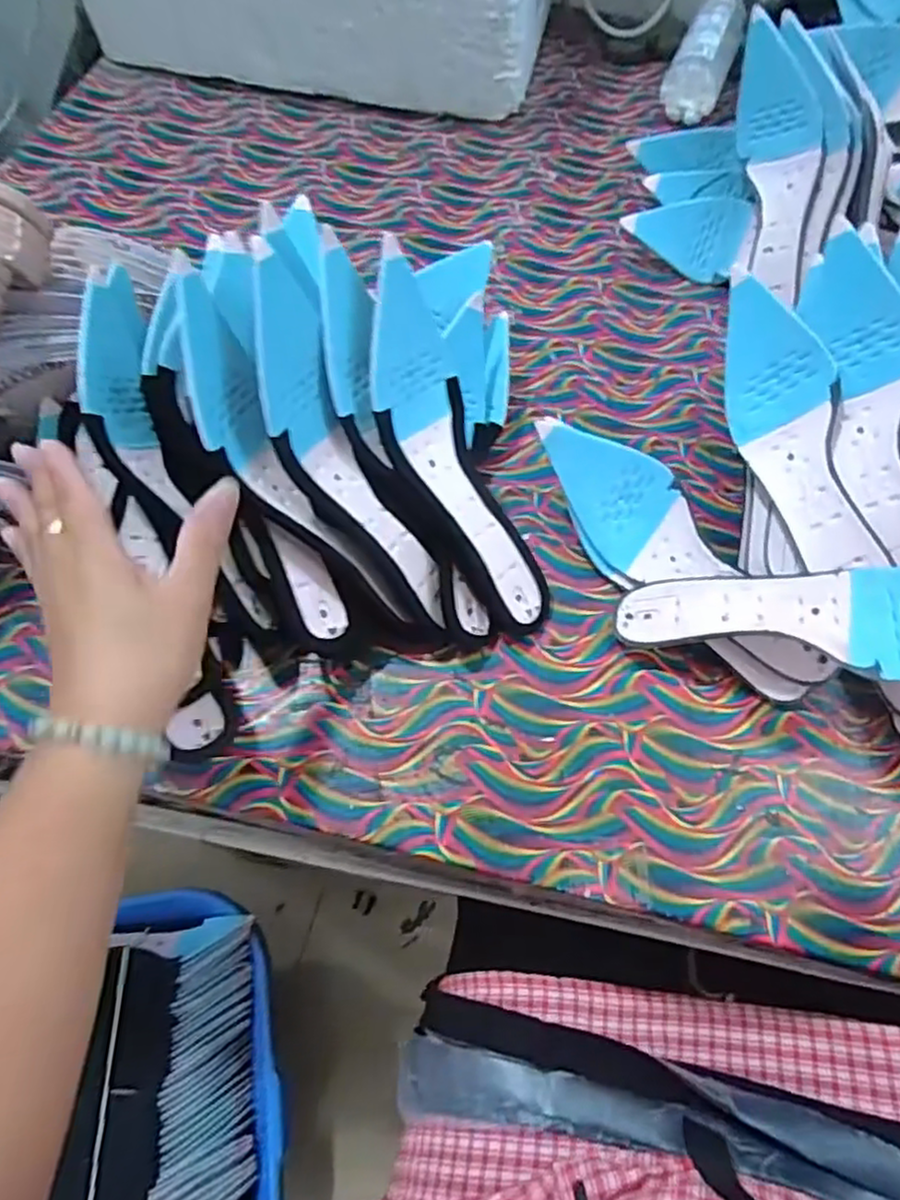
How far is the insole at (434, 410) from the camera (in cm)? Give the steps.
Edge pixels: (383, 238), (538, 625)
True size: about 26.5 cm
Size in the image = sqrt((538 - 383)^2 + (625 - 238)^2) = 417 px
Focal length: about 690 px
Depth = focal length * true size / size in the image = 690 * 26.5 / 417 = 43.8 cm
